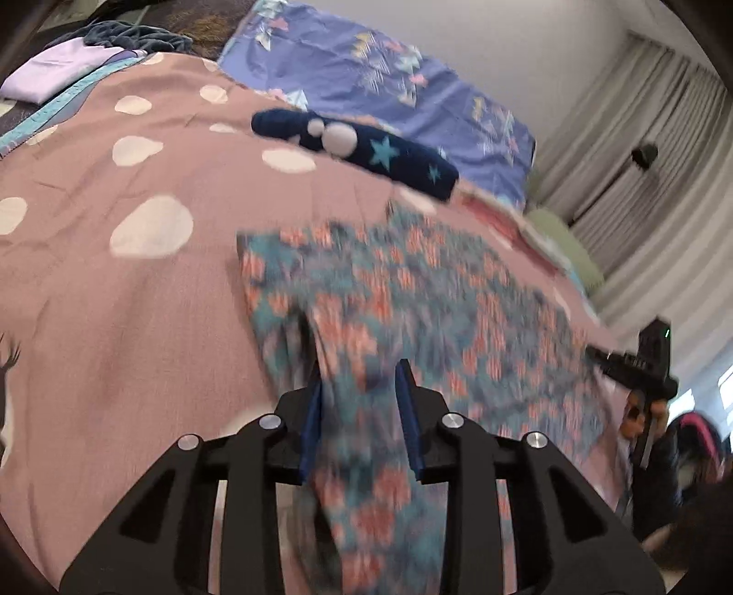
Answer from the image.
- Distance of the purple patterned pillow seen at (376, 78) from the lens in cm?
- The camera depth at the purple patterned pillow seen at (376, 78) is 80.9 centimeters.
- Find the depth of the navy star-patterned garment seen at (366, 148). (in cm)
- In this image, the depth of the navy star-patterned garment seen at (366, 148) is roughly 42.9 centimeters.
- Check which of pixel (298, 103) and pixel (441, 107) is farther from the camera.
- Ranking pixel (298, 103) and pixel (441, 107) by depth, the farther comes out as pixel (441, 107).
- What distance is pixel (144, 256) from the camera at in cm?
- From the lens, pixel (144, 256) is about 14.0 centimeters away.
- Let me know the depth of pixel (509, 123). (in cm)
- From the viewpoint of this photo, pixel (509, 123) is 105.4 centimeters away.
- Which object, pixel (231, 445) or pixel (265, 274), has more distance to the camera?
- Of pixel (231, 445) and pixel (265, 274), the one farther from the camera is pixel (265, 274).
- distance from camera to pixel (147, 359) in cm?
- The photo places pixel (147, 359) at a depth of 10.8 centimeters.
